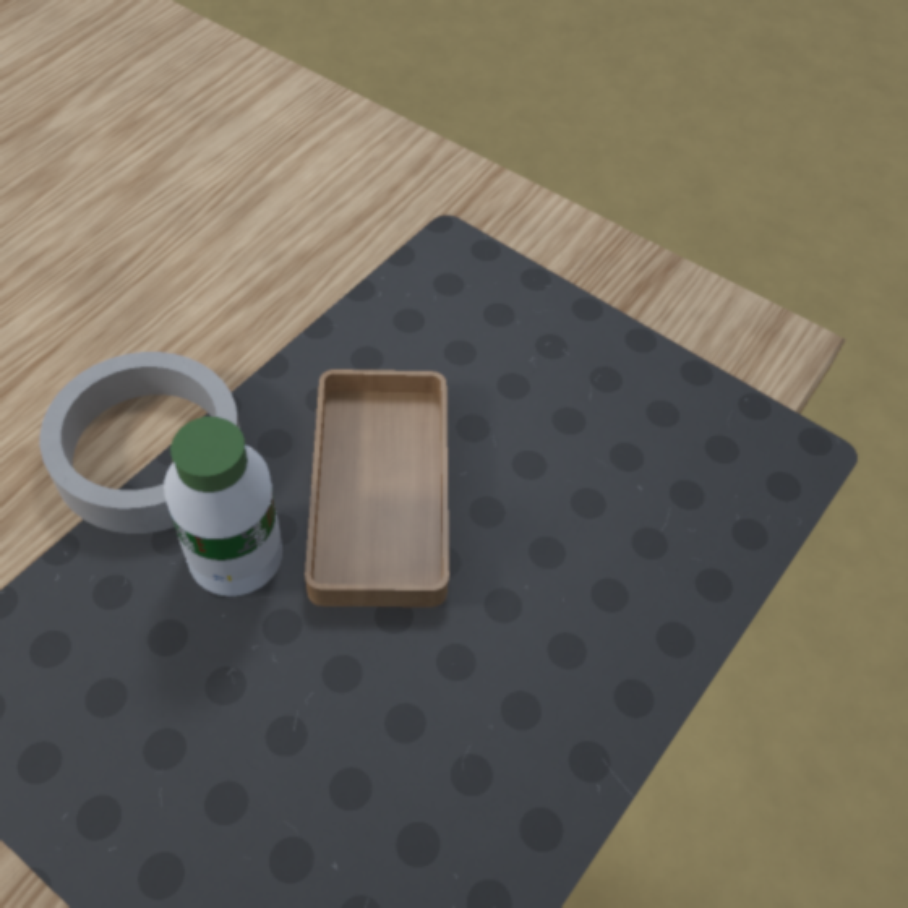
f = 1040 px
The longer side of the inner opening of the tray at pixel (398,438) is 124mm.
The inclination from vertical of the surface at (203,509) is 28°.
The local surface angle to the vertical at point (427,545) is 90°.
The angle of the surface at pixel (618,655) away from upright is 90°.
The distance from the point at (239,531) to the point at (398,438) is 124mm.
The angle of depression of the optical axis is 56°.
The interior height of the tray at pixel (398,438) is 15mm.
